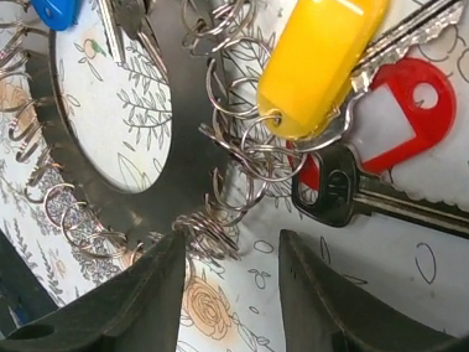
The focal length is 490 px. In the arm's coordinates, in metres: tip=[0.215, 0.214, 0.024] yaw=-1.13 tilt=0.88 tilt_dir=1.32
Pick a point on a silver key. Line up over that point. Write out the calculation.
Silver key: pixel (442, 11)
Where the gripper would land: (260, 225)
Offset right in the picture ≈ 0.049 m
Offset up in the picture ≈ 0.067 m
Picture right, in the arm's axes = (cos(yaw), sin(yaw)) = (cos(-1.13), sin(-1.13)) = (0.427, -0.904)
Picture up, in the arm's axes = (-sin(yaw), cos(yaw)) = (0.904, 0.427)
Move = offset right × picture right + offset up × picture up = 0.049 × (0.427, -0.904) + 0.067 × (0.904, 0.427) = (0.081, -0.016) m
New position = tip + move = (0.215, 0.214) + (0.081, -0.016) = (0.296, 0.198) m
Distance to move = √(0.081² + (-0.016)²) = 0.083 m
Lined up already (within 0.02 m)? 0.083 ≥ 0.02, so no
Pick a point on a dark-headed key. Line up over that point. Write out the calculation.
Dark-headed key: pixel (349, 191)
Where the gripper would land: (260, 225)
Offset right in the picture ≈ 0.033 m
Offset up in the picture ≈ 0.022 m
Picture right, in the arm's axes = (cos(yaw), sin(yaw)) = (cos(-1.13), sin(-1.13)) = (0.427, -0.904)
Picture up, in the arm's axes = (-sin(yaw), cos(yaw)) = (0.904, 0.427)
Move = offset right × picture right + offset up × picture up = 0.033 × (0.427, -0.904) + 0.022 × (0.904, 0.427) = (0.034, -0.020) m
New position = tip + move = (0.215, 0.214) + (0.034, -0.020) = (0.249, 0.194) m
Distance to move = √(0.034² + (-0.020)²) = 0.039 m
Lined up already (within 0.02 m)? 0.039 ≥ 0.02, so no
